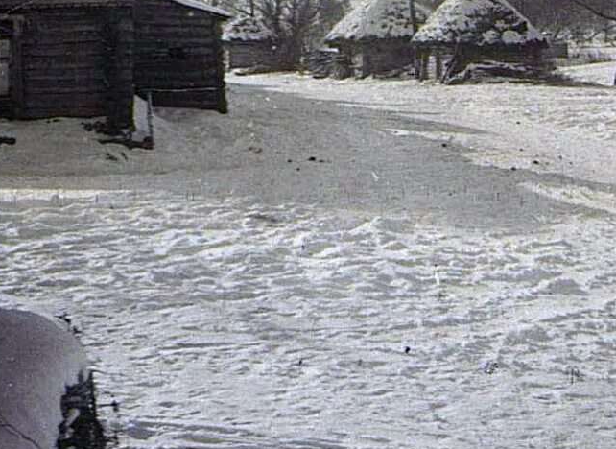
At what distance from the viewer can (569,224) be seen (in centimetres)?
799

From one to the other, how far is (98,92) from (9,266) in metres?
6.41

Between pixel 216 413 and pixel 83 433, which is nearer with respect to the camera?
pixel 83 433

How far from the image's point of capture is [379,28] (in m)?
39.6

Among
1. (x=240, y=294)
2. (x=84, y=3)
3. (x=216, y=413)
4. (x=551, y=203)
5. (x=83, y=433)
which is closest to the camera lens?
(x=83, y=433)

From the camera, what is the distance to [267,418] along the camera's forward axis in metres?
3.95

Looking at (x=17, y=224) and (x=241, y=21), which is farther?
(x=241, y=21)

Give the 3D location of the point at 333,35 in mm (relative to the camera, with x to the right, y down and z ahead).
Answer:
(1386, -10223, 41006)

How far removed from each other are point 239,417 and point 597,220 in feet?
18.3

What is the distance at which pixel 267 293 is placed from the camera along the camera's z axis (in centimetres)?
588

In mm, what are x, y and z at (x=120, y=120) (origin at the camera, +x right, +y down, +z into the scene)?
(-2917, -1641, 12121)

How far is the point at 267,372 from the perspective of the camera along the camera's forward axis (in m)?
4.48

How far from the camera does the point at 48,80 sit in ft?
39.7

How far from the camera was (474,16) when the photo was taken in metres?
33.9

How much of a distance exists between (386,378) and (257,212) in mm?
4329

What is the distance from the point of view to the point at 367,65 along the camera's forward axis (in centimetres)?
4027

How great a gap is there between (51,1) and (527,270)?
28.2 ft

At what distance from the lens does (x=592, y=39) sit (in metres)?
63.2

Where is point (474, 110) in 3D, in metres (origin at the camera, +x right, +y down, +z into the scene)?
(4.94, -3.37, 22.39)

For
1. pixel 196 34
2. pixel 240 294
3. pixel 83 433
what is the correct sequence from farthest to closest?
1. pixel 196 34
2. pixel 240 294
3. pixel 83 433

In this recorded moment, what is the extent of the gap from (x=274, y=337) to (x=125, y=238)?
2812mm

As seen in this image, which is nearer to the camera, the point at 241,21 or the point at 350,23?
the point at 350,23

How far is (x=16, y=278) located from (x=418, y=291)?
3046 mm
